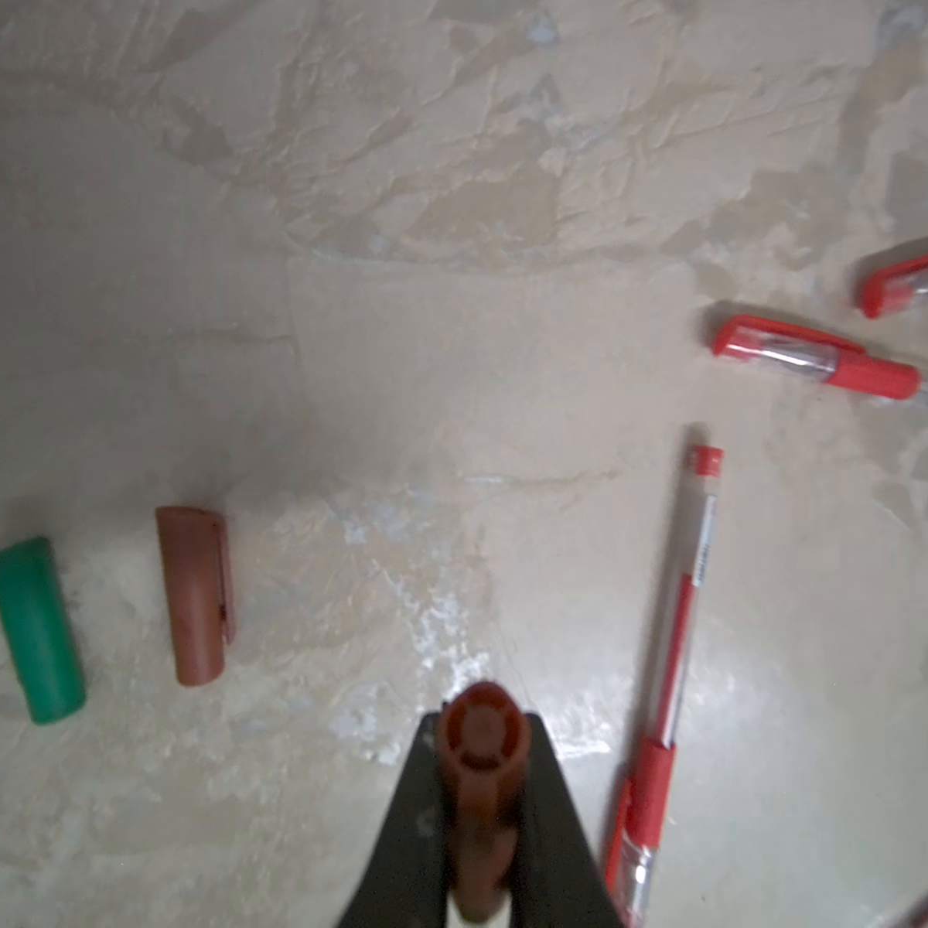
[request] What's the physical length of the loose brown cap at (193, 595) in millimeters?
[reply] The estimate for the length of the loose brown cap at (193, 595) is 43 mm.
[request] Could you figure out which of the loose brown cap at (193, 595) and the stubby held brown cap at (482, 803) is farther away?
[reply] Of the loose brown cap at (193, 595) and the stubby held brown cap at (482, 803), the more remote from the camera is the loose brown cap.
